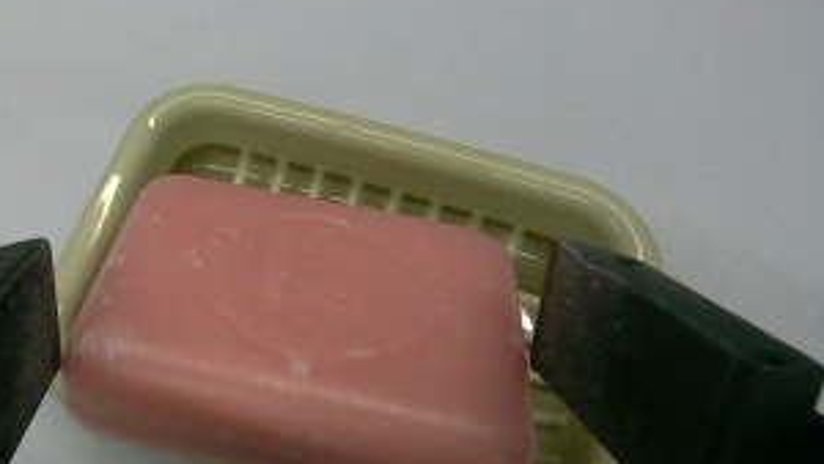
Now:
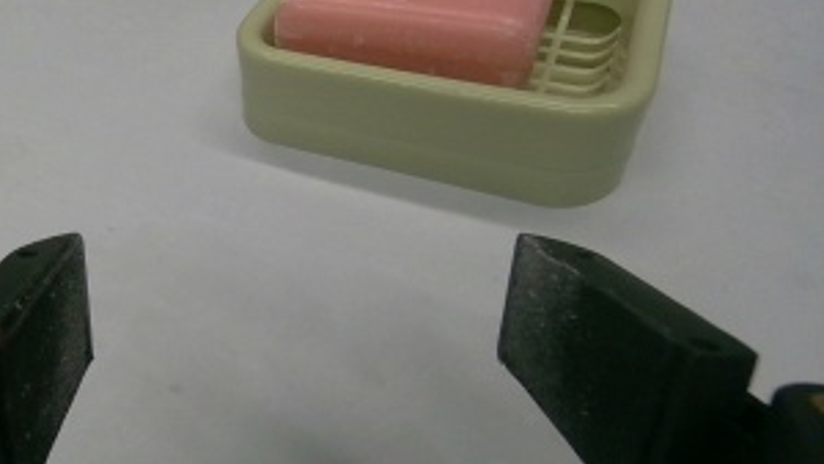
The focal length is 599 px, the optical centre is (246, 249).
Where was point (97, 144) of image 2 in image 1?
out of view
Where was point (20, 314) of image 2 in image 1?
on the gripper
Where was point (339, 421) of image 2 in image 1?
out of view
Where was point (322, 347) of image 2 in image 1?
out of view
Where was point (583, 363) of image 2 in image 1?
on the gripper
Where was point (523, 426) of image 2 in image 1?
out of view
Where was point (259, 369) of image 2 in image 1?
out of view
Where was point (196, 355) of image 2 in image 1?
out of view
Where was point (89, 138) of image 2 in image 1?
out of view
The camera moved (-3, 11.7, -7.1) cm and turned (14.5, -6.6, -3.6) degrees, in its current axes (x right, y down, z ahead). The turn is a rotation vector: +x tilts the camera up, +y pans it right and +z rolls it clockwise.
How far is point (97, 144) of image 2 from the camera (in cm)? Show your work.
Same point in image 1: out of view, so can't triangulate
Estimated depth ≈ 22.1 cm
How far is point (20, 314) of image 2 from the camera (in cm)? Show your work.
Same point in image 1: it moves with the camera, so can't triangulate
Estimated depth ≈ 7.4 cm
